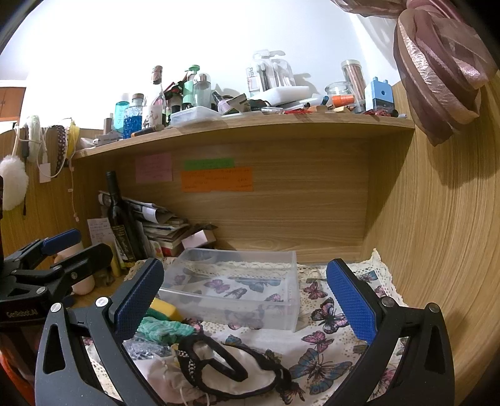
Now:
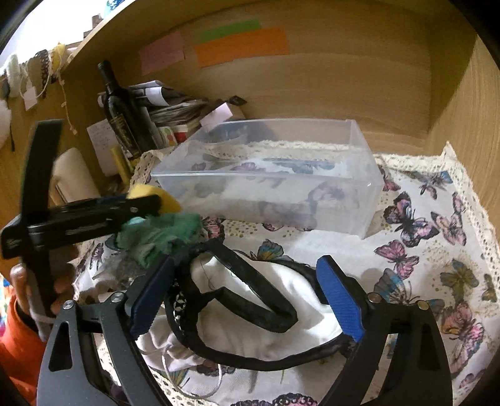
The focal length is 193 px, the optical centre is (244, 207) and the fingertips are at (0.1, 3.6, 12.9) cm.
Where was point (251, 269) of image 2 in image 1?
[225, 350]
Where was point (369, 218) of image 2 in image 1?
[296, 321]
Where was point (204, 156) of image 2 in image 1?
[184, 270]
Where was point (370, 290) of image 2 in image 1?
[295, 361]
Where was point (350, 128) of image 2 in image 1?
[291, 257]
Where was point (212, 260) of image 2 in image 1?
[205, 345]
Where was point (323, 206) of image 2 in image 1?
[268, 313]
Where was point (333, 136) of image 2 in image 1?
[281, 259]
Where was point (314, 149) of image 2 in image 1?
[267, 268]
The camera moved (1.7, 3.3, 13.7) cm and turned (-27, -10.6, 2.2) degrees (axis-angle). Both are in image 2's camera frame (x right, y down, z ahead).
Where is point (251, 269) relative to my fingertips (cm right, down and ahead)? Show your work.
In image 1: (225, 350)
Lens distortion: too large to triangulate
Depth ≈ 10.9 cm
Right of the camera = (x - centre x) × depth / focal length = (251 - 244) × 10.9 / 193 = 0.4 cm
Down from the camera = (y - centre y) × depth / focal length = (269 - 207) × 10.9 / 193 = 3.5 cm
From the fingertips = (right, down, depth) - fingertips = (0.4, 3.5, 10.9) - (0.1, 3.6, 12.9) = (0.3, -0.1, -2.0) cm
Between the fingers? yes
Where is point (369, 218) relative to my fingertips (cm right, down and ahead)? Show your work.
In image 1: (296, 321)
Lens distortion: too large to triangulate
Depth ≈ 16.2 cm
Right of the camera ≈ 12.3 cm
Down from the camera ≈ 1.1 cm
From the fingertips = (right, down, depth) - fingertips = (12.3, 1.1, 16.2) - (0.1, 3.6, 12.9) = (12.2, -2.5, 3.3) cm
Between the fingers? no
